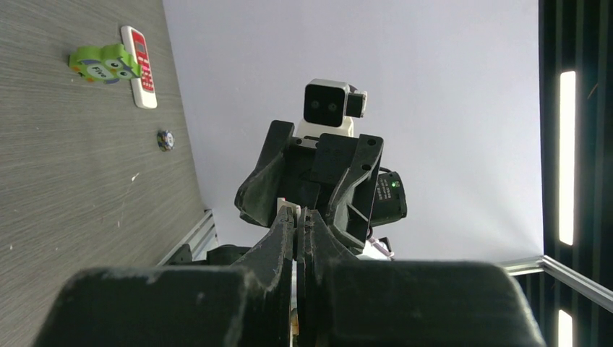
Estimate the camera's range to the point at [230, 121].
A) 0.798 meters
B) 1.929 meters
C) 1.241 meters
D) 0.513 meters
A
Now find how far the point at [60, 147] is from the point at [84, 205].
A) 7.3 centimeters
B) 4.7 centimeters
A
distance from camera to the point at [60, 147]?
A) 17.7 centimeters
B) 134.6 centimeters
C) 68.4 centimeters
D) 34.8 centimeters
D
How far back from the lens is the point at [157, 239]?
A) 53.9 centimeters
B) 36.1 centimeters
A
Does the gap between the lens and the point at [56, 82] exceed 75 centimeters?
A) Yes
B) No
B
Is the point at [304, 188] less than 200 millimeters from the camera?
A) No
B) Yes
A
